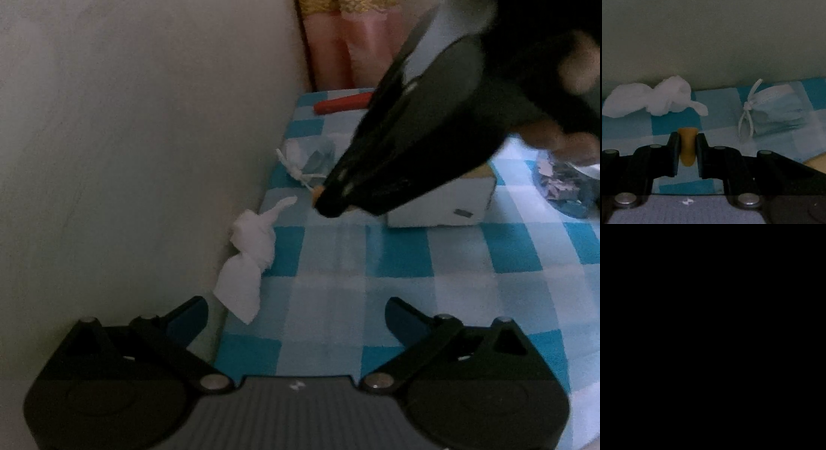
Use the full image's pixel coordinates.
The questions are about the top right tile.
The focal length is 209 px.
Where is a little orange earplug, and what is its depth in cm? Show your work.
Position in the image: (687, 145)
Endpoints: (687, 127), (689, 166)
Apparent size = √((689 - 687)² + (166 - 127)²) = 39 px
Physical size ≈ 2.7 cm
Depth = focal length × physical size / apparent size = 209 × 2.7 / 39 = 14.5 cm
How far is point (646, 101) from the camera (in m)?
0.209
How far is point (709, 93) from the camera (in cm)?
25.3
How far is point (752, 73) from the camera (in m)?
0.247
